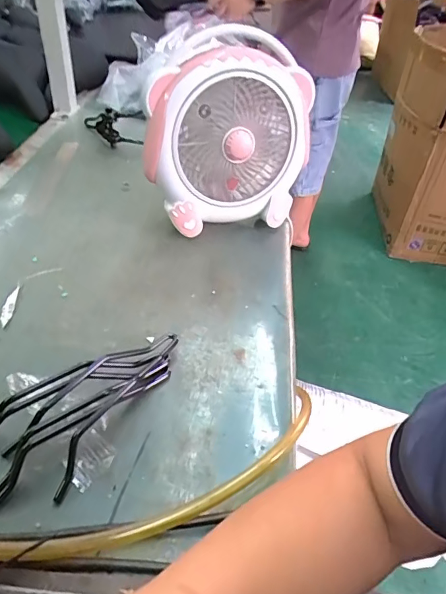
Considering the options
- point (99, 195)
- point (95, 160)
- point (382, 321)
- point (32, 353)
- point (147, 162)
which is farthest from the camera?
point (382, 321)

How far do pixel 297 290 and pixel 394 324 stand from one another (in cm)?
39.8

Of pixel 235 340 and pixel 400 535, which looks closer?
pixel 400 535

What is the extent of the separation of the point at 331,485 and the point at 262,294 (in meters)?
0.337

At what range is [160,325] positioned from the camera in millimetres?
552

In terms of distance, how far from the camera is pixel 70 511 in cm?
37.8

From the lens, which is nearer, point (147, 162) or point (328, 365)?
point (147, 162)

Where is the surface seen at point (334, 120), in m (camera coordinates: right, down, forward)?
(0.336, -0.532, 1.337)

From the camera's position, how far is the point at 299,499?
29.7 cm

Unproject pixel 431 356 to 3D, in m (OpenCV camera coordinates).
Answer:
(0.747, 0.214, 1.598)

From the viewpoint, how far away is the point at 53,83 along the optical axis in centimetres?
94.8

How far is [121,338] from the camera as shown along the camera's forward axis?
533 mm

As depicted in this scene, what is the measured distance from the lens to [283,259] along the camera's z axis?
680 millimetres

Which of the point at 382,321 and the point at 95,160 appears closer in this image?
the point at 95,160

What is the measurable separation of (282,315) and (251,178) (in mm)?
254

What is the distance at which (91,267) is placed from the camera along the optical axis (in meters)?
0.608

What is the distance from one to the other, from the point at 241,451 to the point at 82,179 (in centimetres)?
57.1

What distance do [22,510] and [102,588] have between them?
10.2 centimetres

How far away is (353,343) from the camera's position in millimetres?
1645

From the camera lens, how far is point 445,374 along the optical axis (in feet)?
5.109

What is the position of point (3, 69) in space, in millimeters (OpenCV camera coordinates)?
(-478, -497, 970)

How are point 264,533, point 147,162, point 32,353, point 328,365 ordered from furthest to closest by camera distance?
point 328,365
point 147,162
point 32,353
point 264,533

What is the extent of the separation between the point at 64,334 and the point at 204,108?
1.120 feet
